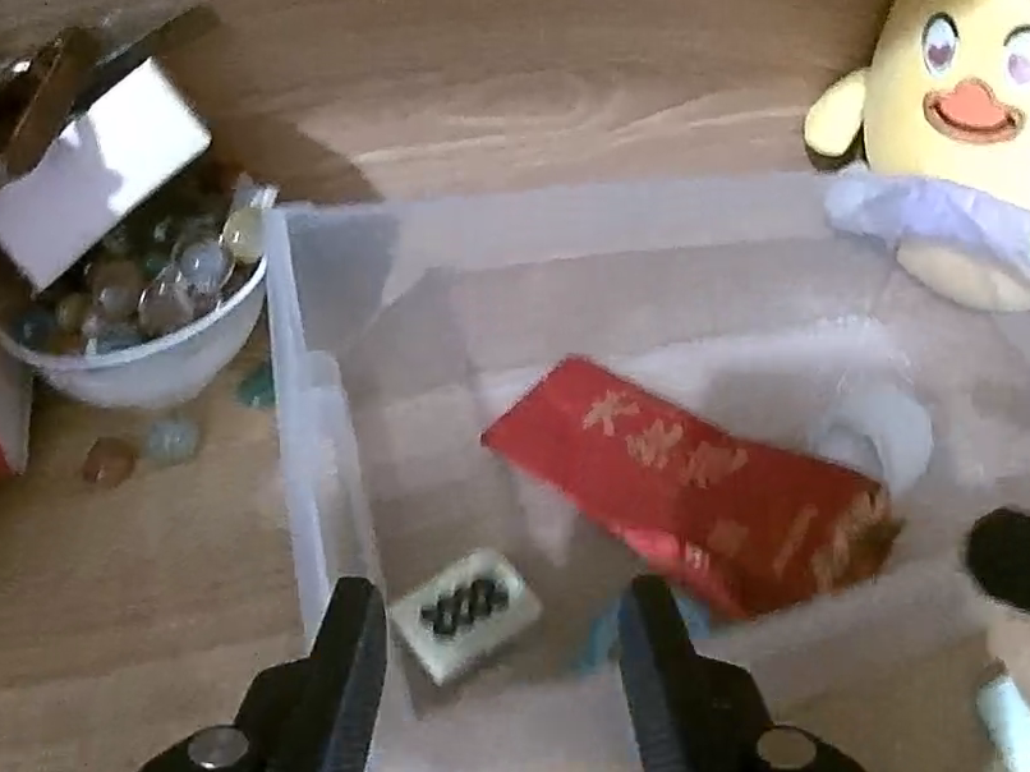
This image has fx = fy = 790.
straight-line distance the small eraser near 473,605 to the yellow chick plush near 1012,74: 12 inches.
